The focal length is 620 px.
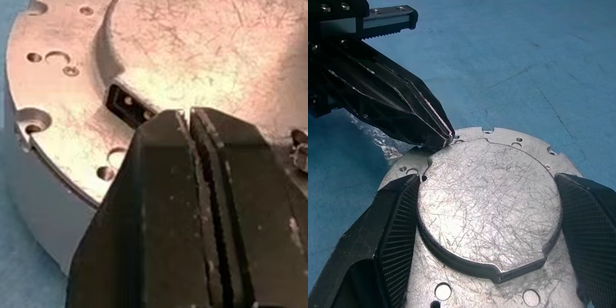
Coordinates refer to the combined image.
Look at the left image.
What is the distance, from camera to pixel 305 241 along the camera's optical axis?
69 mm

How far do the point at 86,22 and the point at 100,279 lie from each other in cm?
8.0

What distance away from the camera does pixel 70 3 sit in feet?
0.454

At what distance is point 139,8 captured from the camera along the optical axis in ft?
0.428

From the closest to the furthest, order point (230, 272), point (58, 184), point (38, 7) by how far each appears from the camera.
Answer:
point (230, 272) < point (58, 184) < point (38, 7)

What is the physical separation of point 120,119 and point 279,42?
0.134 ft

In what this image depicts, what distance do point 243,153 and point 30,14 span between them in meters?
0.072

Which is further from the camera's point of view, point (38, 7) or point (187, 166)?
point (38, 7)

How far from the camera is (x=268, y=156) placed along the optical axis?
80 mm

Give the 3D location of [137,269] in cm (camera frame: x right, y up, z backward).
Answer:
(-0.2, -1.2, -6.5)

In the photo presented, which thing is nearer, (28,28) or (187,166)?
(187,166)

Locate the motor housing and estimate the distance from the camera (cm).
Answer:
(44, 190), 11.6 cm

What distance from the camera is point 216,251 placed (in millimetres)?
69

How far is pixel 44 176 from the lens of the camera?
11.3 centimetres

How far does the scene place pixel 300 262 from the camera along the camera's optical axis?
66 mm

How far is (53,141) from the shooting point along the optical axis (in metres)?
0.112

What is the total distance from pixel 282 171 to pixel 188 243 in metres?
0.018

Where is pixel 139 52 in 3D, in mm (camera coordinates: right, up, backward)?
(-3, 21, -122)
